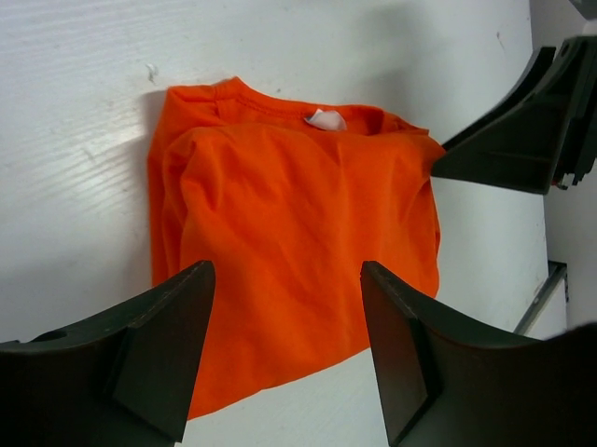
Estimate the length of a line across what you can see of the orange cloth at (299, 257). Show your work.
Real size ≈ 18.5 cm
Edges: (292, 102), (305, 374)
Apparent size = sqrt((305 - 292)^2 + (374 - 102)^2) = 272 px
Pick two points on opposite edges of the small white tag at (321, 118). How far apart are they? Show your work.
Real size ≈ 2.8 cm
Edges: (307, 117), (345, 122)
Apparent size = sqrt((345 - 307)^2 + (122 - 117)^2) = 38 px
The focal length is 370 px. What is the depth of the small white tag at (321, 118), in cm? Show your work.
Distance = focal length * real size / apparent size = 370 * 2.8 / 38 = 27.3 cm
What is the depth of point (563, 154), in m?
0.24
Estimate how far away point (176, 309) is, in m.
0.11
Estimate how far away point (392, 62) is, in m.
0.33
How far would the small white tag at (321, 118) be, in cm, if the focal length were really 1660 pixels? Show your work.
Distance = focal length * real size / apparent size = 1660 * 2.8 / 38 = 122.3 cm
